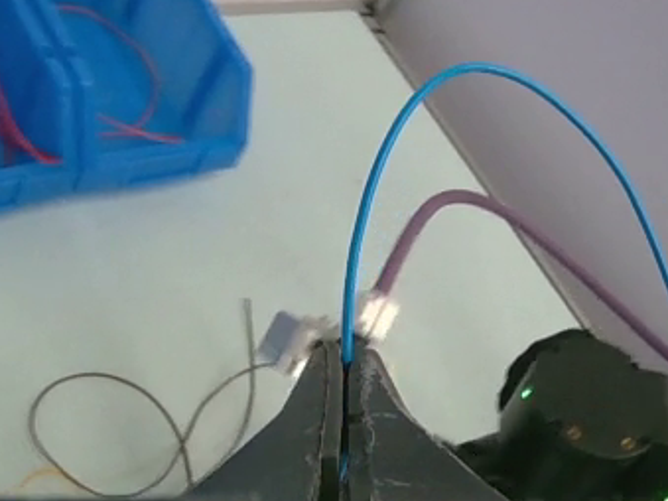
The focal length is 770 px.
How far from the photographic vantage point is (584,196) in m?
0.898

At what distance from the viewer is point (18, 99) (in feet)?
1.962

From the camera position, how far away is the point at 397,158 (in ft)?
2.830

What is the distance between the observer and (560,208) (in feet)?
3.031

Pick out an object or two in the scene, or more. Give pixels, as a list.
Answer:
- thin blue cable (505, 73)

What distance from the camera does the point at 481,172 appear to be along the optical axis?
0.968 meters

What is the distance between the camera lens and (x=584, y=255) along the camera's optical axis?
916 mm

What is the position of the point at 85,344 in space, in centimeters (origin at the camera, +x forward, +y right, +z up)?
(56.7, -18.2, -6.9)

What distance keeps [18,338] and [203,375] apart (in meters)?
0.137

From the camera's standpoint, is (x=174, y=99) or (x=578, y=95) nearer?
(x=174, y=99)

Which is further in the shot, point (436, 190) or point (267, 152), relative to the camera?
point (436, 190)

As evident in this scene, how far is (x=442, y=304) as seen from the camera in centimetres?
76.5

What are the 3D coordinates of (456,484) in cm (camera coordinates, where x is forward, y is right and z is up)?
(8.2, 1.3, -2.5)

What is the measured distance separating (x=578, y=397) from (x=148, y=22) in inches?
22.81

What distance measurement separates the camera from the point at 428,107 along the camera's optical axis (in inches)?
37.83

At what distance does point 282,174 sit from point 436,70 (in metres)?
0.348

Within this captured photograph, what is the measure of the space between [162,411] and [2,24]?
0.314m

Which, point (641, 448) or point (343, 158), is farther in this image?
point (343, 158)
